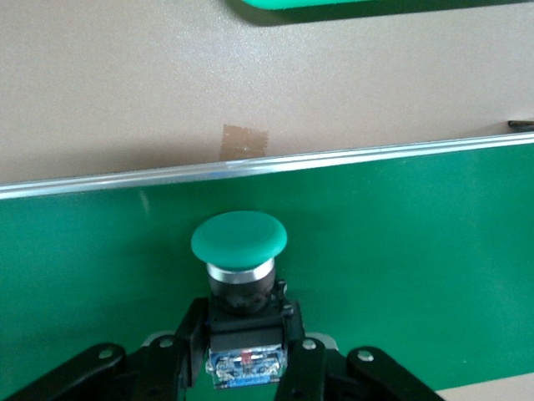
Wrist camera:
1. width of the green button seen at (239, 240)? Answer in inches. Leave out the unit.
1.5
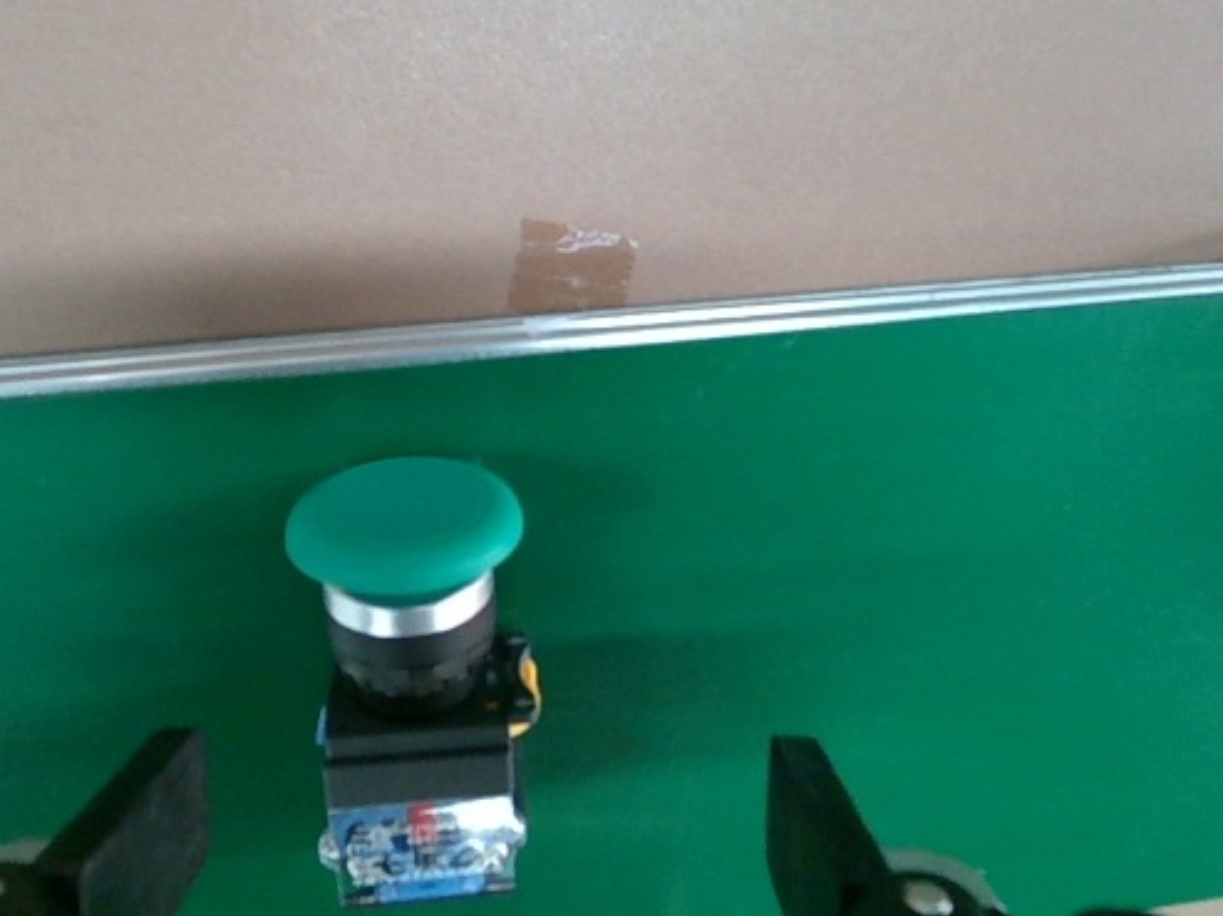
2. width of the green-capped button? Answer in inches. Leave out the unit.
1.5
